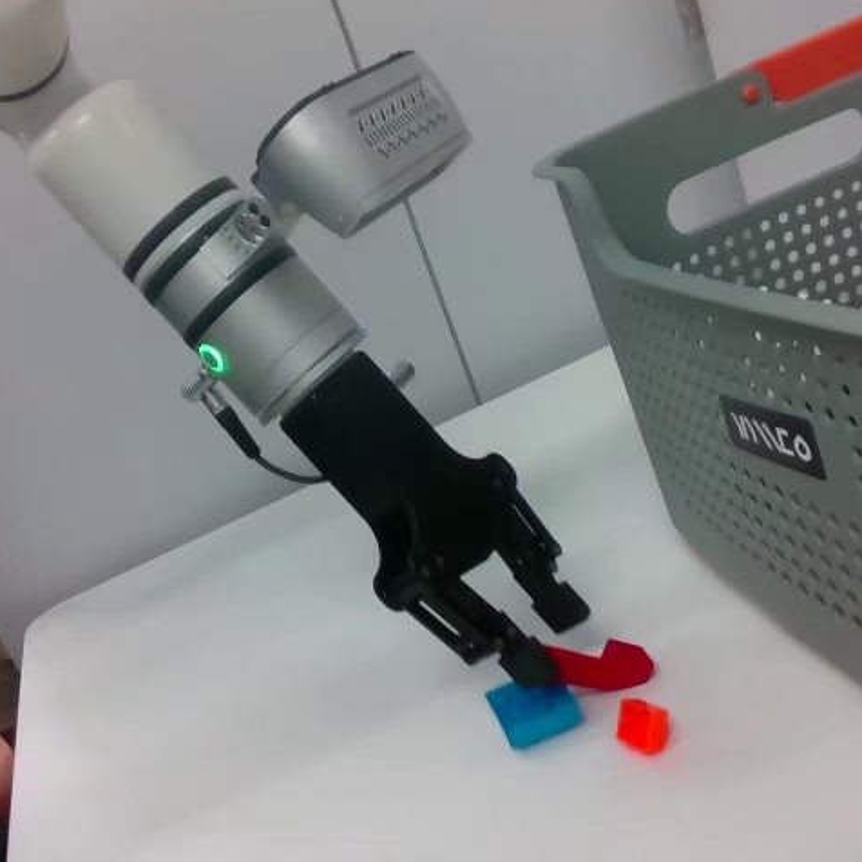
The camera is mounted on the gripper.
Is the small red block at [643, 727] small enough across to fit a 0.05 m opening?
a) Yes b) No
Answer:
a
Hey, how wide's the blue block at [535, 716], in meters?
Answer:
0.023 m
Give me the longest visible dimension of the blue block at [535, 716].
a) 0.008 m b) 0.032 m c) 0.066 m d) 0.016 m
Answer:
b
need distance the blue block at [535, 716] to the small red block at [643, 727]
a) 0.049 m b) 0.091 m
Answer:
a
